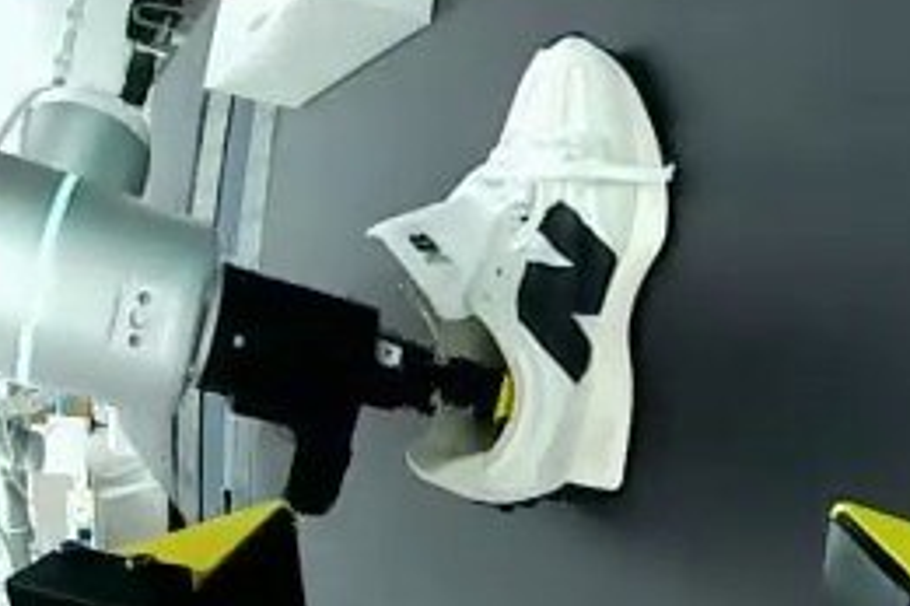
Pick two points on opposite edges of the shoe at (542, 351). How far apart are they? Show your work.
Real size ≈ 23.1 cm
Edges: (508, 115), (562, 489)
Apparent size = sqrt((562 - 508)^2 + (489 - 115)^2) = 378 px
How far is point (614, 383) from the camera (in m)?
0.42
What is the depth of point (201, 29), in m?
1.80
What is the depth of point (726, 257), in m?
0.40
